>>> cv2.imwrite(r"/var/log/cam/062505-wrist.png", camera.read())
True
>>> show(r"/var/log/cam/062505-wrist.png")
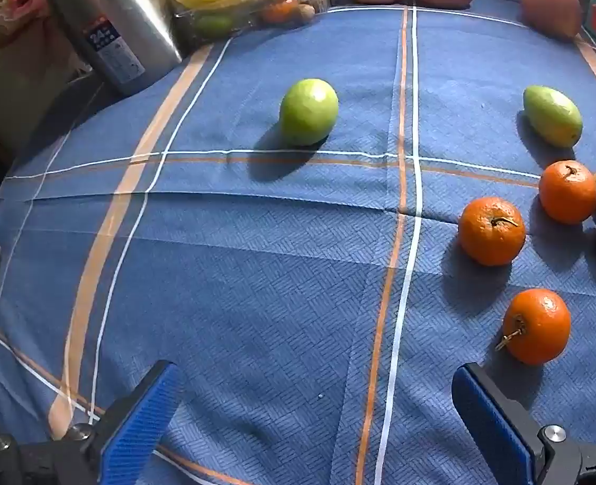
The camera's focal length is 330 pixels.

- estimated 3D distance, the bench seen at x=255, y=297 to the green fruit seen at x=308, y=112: 4.7 inches.
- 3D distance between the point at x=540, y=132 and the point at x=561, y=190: 2.4 inches.
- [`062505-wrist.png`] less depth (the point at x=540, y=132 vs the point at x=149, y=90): The point at x=540, y=132.
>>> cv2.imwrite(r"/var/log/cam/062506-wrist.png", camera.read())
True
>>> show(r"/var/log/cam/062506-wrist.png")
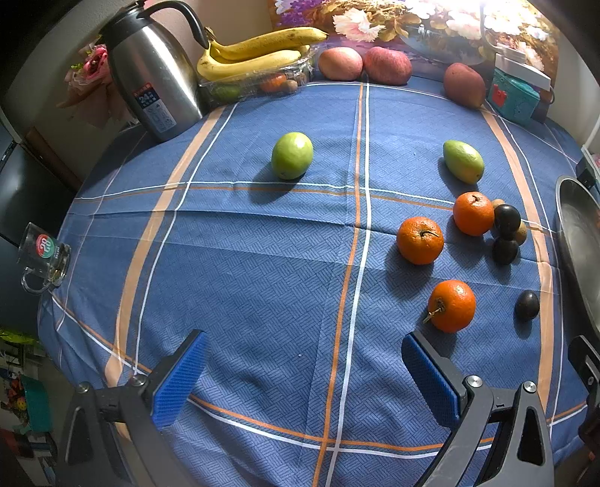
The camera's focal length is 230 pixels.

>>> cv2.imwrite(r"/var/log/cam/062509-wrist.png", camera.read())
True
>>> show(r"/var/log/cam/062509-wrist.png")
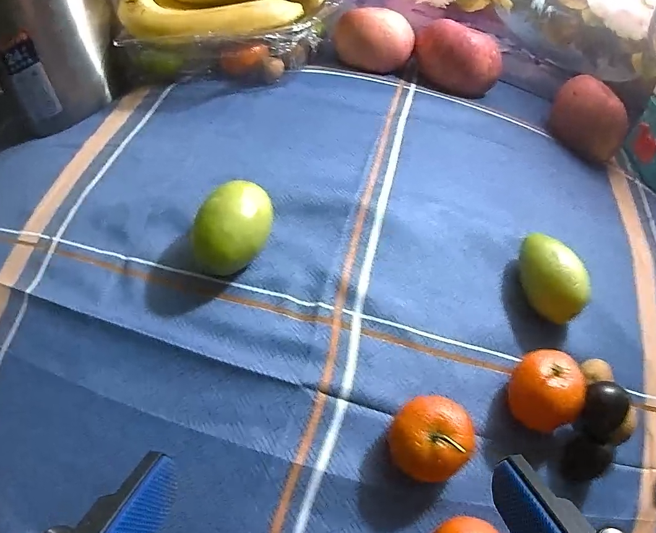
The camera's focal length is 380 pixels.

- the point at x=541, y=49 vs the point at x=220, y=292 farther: The point at x=541, y=49.
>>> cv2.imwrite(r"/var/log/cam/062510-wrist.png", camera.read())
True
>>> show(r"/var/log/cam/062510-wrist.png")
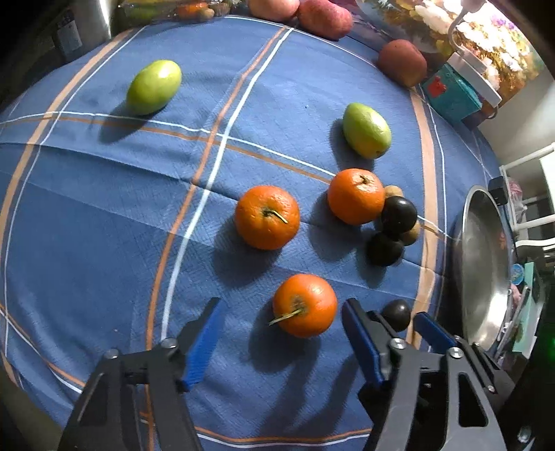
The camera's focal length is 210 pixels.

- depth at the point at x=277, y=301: 4.5 inches.
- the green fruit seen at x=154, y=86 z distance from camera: 3.9 inches.
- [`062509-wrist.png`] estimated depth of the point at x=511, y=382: 6.2 inches.
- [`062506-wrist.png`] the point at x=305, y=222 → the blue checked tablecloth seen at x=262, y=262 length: 2.0 inches.
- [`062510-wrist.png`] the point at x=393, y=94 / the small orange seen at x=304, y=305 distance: 10.9 inches.
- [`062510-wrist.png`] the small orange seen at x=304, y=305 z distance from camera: 4.2 inches.
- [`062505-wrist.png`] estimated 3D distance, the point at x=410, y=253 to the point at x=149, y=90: 13.3 inches.
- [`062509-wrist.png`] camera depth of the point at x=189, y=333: 7.0 inches.
